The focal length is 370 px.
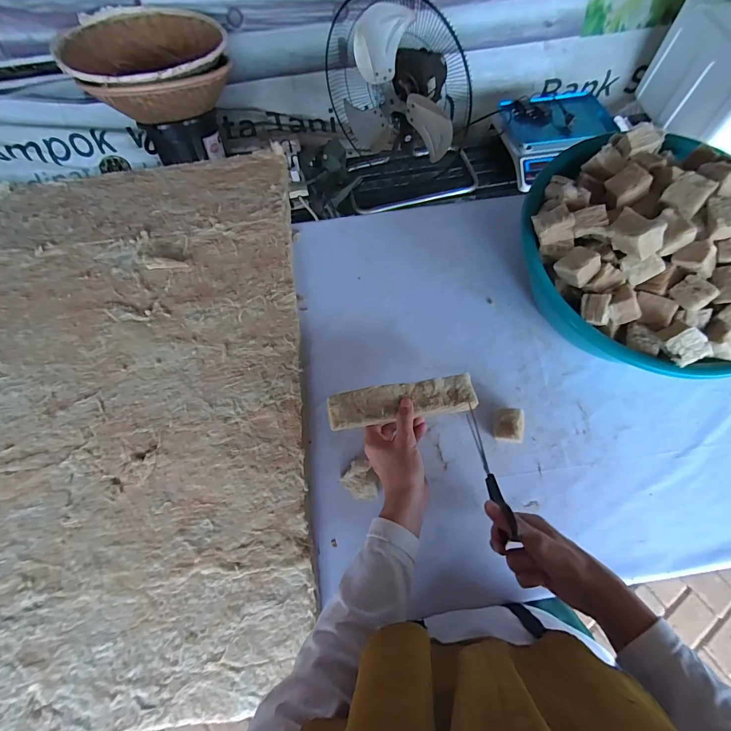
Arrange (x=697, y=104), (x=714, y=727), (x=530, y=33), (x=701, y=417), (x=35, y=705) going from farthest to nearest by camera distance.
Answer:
(x=530, y=33)
(x=697, y=104)
(x=701, y=417)
(x=35, y=705)
(x=714, y=727)

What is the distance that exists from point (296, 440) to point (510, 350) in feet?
1.103

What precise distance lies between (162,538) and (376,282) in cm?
45.7

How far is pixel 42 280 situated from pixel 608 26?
5.831 ft

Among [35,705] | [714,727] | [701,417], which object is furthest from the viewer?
[701,417]

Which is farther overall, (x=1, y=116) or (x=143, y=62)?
(x=1, y=116)

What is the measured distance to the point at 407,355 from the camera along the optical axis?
21.92 inches

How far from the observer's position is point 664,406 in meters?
0.507

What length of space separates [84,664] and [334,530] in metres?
0.302

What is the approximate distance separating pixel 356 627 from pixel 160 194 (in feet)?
2.302

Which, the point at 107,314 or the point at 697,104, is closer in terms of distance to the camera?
the point at 107,314

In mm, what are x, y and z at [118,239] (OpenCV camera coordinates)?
(-401, -206, 609)

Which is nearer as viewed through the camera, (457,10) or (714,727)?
(714,727)

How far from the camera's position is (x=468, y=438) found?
0.503 metres

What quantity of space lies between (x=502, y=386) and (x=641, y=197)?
28.4 cm

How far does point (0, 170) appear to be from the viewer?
137.5 cm

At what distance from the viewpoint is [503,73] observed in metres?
1.256

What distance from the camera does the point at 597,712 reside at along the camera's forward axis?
0.236 metres

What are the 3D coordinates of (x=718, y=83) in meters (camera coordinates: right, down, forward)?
(0.998, -0.794, 0.979)

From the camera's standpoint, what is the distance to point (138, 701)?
410 millimetres

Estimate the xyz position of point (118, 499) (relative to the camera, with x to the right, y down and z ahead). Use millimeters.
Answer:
(-312, 170, 481)

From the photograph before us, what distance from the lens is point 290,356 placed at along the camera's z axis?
52.7cm

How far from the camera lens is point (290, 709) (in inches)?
11.33
